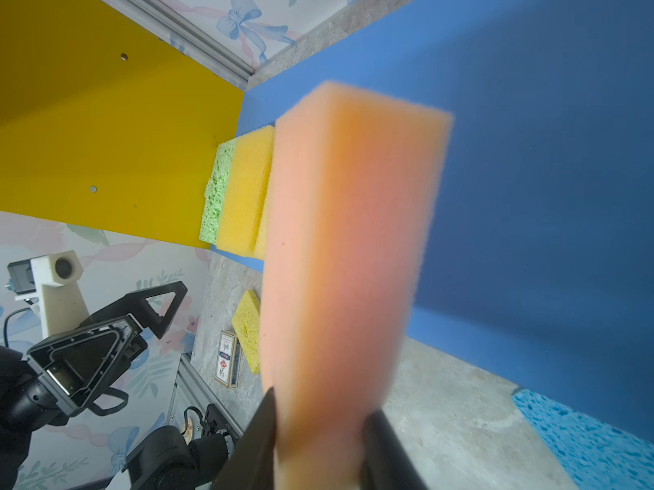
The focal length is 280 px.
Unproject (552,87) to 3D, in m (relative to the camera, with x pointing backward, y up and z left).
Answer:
(-0.124, 0.065, -0.099)

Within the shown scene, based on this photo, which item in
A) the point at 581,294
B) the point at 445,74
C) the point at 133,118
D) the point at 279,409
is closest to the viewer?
the point at 279,409

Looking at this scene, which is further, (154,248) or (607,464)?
(154,248)

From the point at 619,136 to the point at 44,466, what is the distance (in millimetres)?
952

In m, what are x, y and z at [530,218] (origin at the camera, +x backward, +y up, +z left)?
(-0.121, 0.011, -0.088)

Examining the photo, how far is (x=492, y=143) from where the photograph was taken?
0.450ft

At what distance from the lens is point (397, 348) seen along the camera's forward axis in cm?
6.7

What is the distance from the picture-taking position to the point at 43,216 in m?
0.244

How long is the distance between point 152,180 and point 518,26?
1.095ft

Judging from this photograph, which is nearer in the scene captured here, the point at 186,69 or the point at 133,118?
the point at 133,118

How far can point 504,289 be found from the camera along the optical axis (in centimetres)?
12.3

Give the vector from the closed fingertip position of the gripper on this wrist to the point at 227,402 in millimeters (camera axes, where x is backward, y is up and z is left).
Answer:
(-429, -233, 189)

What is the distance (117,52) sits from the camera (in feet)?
0.876

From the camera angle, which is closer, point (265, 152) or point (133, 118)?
point (265, 152)

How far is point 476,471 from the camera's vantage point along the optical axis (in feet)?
0.777

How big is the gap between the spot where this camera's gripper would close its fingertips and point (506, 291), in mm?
93

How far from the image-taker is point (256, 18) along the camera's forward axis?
573 mm

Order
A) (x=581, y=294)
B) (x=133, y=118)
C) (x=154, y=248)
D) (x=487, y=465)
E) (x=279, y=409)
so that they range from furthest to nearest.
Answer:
(x=154, y=248) > (x=133, y=118) > (x=487, y=465) > (x=581, y=294) > (x=279, y=409)

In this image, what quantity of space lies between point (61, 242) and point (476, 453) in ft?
2.390

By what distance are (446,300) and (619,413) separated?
65mm

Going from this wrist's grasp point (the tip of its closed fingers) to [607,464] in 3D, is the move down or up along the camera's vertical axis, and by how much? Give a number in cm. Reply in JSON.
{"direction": "down", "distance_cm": 7.7}

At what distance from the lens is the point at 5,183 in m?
0.226

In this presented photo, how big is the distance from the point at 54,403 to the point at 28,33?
1.013ft

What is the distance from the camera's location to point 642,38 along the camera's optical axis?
10.7cm

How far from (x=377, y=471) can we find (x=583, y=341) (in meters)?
0.092

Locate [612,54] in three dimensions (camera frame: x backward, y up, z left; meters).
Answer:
(-0.112, 0.070, -0.112)

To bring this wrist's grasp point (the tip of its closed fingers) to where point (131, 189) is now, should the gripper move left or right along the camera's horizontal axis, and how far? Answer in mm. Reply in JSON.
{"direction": "left", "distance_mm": 206}
